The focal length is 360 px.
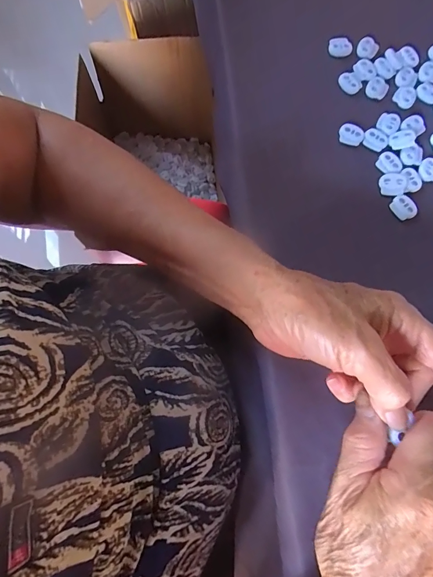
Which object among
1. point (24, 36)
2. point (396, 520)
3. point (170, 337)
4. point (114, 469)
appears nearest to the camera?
point (396, 520)

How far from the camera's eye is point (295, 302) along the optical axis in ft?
0.666

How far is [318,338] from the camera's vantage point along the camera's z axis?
0.197 meters

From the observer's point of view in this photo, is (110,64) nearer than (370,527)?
No

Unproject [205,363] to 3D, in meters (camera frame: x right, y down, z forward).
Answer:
(-0.010, 0.063, 0.307)

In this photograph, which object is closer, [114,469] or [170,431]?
[114,469]

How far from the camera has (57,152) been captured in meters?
0.263

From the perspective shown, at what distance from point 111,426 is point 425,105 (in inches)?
15.17

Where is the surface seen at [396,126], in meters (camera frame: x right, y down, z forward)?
(0.165, -0.148, 0.333)

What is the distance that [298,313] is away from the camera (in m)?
0.201

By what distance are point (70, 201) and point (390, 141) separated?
0.282 meters

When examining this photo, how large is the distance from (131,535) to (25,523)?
75mm

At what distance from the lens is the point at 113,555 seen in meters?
0.201

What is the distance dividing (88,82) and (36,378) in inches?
27.61

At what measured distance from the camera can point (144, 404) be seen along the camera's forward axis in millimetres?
250

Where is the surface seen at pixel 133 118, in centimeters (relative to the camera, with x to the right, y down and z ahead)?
(-18.4, -37.5, 80.4)

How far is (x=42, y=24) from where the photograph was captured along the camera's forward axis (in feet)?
3.998

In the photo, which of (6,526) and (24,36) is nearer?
(6,526)

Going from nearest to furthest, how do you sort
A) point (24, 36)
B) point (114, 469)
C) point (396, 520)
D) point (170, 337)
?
point (396, 520) → point (114, 469) → point (170, 337) → point (24, 36)

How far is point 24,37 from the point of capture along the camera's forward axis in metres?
1.246

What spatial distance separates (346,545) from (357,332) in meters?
0.111

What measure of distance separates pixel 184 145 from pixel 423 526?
0.872 metres

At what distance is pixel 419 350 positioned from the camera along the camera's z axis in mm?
214
